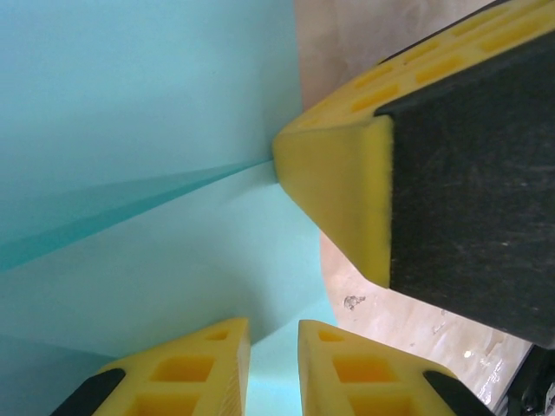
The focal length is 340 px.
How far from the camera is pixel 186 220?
0.079m

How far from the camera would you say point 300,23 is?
0.290ft

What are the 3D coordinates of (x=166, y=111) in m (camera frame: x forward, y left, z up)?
(0.071, 0.022, 0.021)

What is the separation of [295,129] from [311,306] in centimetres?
6.0

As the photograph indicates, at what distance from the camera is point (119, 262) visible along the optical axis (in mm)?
71

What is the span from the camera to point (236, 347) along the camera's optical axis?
73 millimetres

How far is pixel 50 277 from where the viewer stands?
0.064 m

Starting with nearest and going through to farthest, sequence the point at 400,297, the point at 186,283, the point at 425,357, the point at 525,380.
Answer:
the point at 186,283 < the point at 400,297 < the point at 425,357 < the point at 525,380

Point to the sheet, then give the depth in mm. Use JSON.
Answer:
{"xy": [157, 104], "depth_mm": 70}

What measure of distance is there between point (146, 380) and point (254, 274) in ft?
0.129

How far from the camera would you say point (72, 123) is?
6.1 cm

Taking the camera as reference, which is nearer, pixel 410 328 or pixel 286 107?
pixel 286 107

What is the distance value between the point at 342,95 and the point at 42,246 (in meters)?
0.073

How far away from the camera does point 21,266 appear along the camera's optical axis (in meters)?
0.061

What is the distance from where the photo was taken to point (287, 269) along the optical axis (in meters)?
0.101

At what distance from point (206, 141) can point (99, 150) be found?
0.075 feet

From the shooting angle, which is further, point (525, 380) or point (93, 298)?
point (525, 380)

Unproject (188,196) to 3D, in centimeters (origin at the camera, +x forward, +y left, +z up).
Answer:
(7.8, 1.9, 0.3)
